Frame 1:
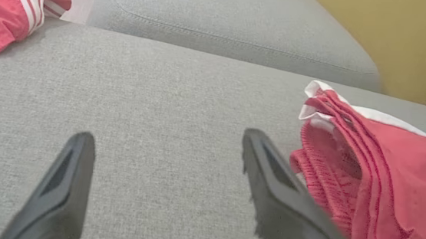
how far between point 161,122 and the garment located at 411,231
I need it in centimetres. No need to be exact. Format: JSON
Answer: {"estimate_cm": 18}
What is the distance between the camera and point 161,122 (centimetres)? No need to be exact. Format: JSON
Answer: {"estimate_cm": 30}
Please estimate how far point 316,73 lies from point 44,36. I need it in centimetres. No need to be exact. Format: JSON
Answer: {"estimate_cm": 49}
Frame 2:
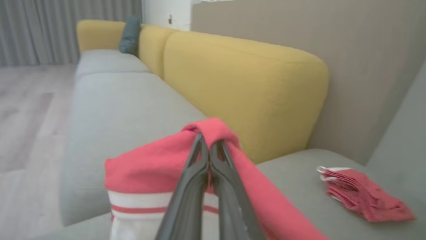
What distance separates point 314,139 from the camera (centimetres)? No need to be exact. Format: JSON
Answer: {"estimate_cm": 82}
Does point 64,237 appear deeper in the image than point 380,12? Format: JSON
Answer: {"estimate": false}
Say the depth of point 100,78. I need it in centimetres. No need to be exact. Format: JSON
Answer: {"estimate_cm": 116}
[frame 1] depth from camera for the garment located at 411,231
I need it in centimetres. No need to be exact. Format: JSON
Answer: {"estimate_cm": 21}
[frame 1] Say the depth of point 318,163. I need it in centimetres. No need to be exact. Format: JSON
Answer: {"estimate_cm": 28}
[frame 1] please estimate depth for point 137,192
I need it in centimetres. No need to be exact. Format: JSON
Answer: {"estimate_cm": 24}
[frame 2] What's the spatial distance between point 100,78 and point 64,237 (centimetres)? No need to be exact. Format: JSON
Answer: {"estimate_cm": 107}
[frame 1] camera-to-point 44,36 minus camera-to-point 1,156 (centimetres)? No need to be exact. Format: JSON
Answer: {"estimate_cm": 15}
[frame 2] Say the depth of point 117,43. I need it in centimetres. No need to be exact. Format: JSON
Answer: {"estimate_cm": 228}
